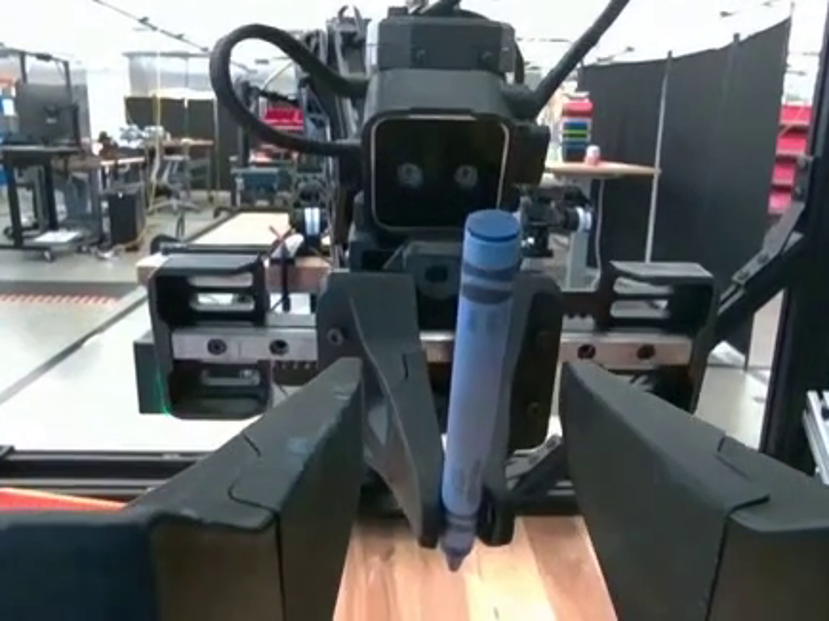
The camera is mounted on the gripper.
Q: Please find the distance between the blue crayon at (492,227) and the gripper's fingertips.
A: Around 0.030 meters
